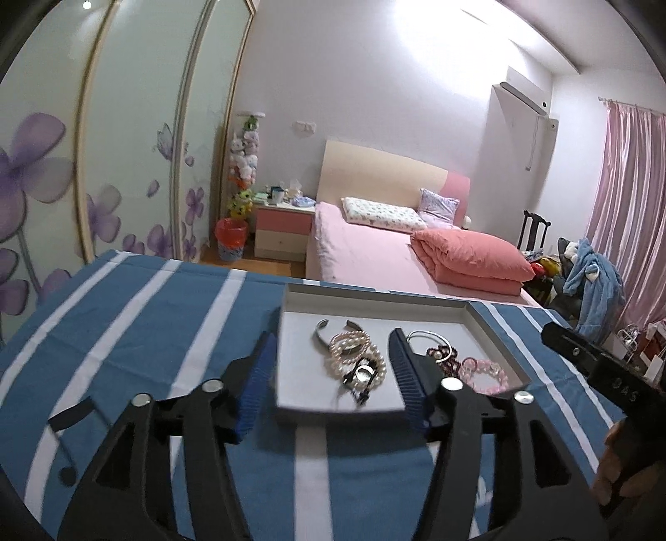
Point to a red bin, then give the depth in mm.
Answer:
[231,239], 1847 mm

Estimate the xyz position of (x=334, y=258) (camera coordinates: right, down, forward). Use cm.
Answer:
(1.3, -6.1, 129.6)

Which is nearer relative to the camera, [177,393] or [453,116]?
[177,393]

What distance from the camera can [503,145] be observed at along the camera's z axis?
2.099 meters

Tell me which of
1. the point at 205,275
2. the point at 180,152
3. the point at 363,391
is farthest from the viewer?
the point at 180,152

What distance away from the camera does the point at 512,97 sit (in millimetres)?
1828

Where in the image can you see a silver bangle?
(429,339)

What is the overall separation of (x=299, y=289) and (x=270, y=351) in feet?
0.868

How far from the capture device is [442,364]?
0.301m

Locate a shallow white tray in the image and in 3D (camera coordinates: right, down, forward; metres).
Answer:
(375, 298), at (0.066, 0.043, 0.392)

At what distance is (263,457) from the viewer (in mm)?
168

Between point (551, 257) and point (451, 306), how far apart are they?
2.349 m

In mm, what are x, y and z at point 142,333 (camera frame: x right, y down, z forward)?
(-236, 79, 248)

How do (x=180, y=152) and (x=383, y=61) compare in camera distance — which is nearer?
(x=180, y=152)

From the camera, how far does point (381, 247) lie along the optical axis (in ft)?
5.027

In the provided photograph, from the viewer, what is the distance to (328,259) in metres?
1.293

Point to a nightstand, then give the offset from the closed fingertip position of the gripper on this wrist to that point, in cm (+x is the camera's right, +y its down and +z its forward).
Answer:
(283, 225), offset (-37.8, -38.4, 182.7)

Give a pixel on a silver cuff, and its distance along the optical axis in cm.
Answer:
(321, 333), 33.2 cm

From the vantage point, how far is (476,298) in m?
1.197

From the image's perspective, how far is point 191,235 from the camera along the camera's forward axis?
5.341ft

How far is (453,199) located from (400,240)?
0.957m

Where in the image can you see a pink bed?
[375,250]

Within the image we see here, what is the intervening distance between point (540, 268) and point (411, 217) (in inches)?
52.54
